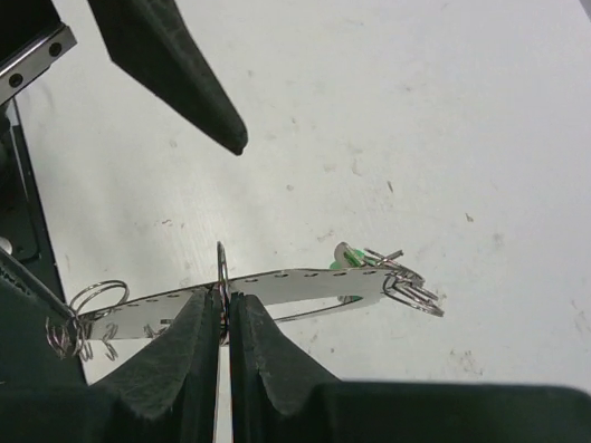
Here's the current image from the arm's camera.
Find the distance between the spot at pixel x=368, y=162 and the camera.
about 53.6 centimeters

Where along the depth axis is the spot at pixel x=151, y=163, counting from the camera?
about 47.3 centimeters

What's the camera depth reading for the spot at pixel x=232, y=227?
about 47.6 centimeters

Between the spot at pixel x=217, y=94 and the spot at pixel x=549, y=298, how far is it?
about 49.7 centimeters

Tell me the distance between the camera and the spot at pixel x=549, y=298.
about 54.3 centimeters

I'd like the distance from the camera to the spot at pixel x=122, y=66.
about 18.3 centimeters

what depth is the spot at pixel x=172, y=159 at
about 48.0 centimeters

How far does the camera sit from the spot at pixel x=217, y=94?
about 16.0 centimeters

